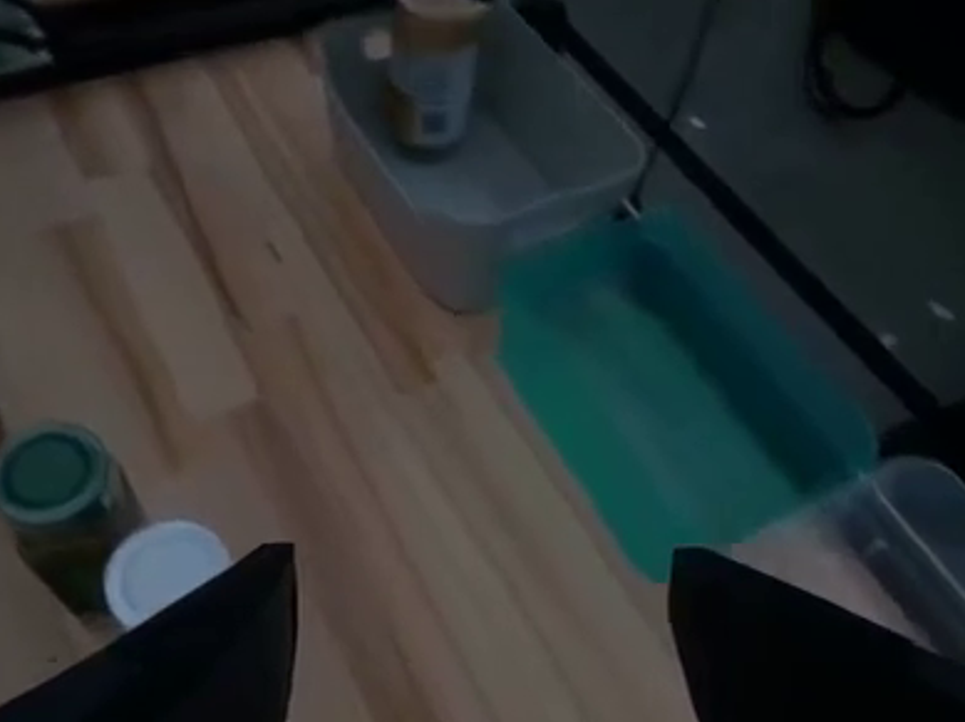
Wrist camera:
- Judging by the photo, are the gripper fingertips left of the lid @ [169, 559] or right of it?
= right
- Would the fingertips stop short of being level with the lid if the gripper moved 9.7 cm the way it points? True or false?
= true
